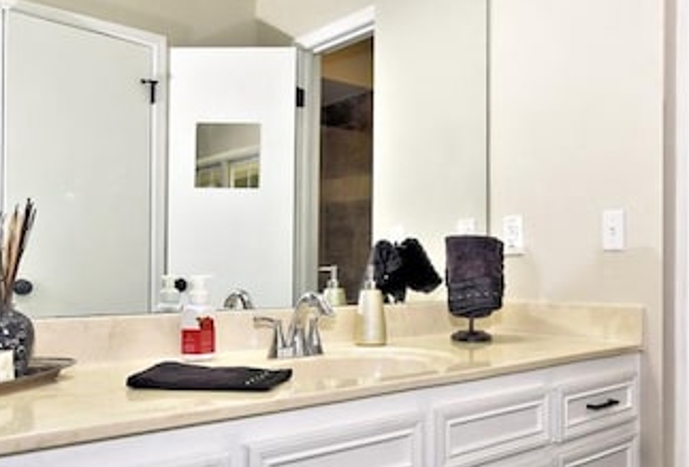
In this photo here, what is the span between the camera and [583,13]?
2063mm

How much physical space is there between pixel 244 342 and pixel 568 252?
101cm

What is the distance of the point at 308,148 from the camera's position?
211cm

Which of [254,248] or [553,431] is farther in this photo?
[254,248]

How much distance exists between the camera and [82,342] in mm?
1556

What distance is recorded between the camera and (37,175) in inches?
63.5

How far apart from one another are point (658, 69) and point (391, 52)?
852 millimetres

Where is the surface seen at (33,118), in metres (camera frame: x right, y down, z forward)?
(-0.68, -0.25, 1.62)

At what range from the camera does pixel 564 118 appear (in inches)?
83.0

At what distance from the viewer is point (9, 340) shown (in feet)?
4.34

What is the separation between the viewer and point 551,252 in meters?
2.14

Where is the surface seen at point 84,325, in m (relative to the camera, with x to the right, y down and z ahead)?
(-0.56, 0.20, 1.57)

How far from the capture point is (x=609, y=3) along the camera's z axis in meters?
1.99

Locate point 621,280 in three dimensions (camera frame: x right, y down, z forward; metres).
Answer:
(0.80, 0.14, 1.93)

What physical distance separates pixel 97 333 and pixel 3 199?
344mm

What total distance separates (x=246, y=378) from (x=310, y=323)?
1.79 ft

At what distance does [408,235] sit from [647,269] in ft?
2.55

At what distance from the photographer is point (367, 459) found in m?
1.25

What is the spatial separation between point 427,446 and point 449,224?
3.75ft

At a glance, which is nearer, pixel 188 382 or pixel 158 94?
pixel 188 382

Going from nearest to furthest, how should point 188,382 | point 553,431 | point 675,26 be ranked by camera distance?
point 188,382
point 553,431
point 675,26

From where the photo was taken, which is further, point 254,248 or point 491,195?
point 491,195

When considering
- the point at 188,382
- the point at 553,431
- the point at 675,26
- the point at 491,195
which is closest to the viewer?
the point at 188,382
